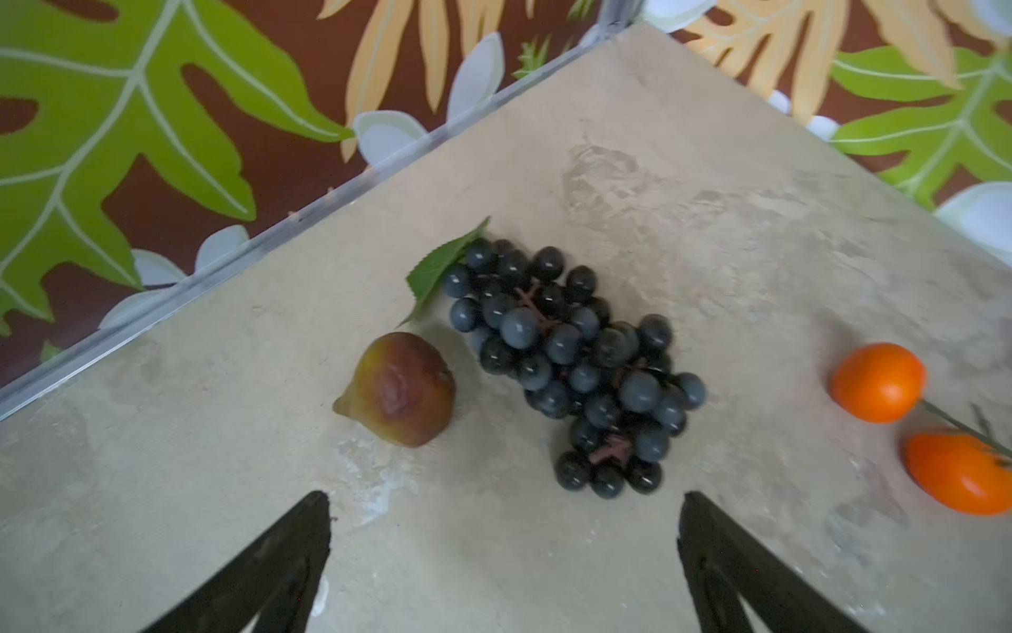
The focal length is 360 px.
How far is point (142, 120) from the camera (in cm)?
17.7
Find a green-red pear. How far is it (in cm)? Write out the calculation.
Pixel: (398, 394)
Edge pixels: (358, 363), (450, 418)
Span in pixels = sqrt((450 - 358)**2 + (418 - 363)**2) = 107 px
Real span ~ 4.8 cm
Distance from the camera = focal length * real span / span in pixels = 360 * 4.8 / 107 = 16.1 cm
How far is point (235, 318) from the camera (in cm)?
20.7
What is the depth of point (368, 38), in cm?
23.5
